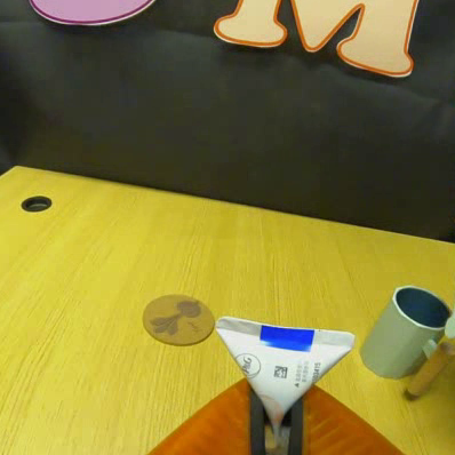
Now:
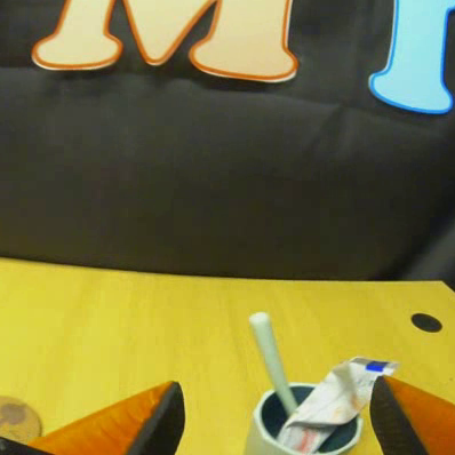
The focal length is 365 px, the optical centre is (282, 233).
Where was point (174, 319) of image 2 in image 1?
[300, 248]
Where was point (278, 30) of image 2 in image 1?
[402, 37]
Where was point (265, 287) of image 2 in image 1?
[364, 233]
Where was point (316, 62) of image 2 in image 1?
[426, 65]
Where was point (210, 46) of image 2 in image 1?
[353, 43]
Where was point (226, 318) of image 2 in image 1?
[338, 253]
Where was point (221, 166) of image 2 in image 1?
[348, 135]
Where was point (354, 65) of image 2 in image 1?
[454, 70]
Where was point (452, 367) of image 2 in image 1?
out of view
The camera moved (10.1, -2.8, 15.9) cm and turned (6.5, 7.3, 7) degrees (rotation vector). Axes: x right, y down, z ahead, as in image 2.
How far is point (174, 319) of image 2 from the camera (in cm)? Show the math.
Same point in image 1: (300, 248)
Lens distortion: too large to triangulate
Depth ≈ 45.0 cm
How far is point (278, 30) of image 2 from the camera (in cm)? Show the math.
Same point in image 1: (402, 37)
Lens distortion: too large to triangulate
Depth ≈ 42.3 cm
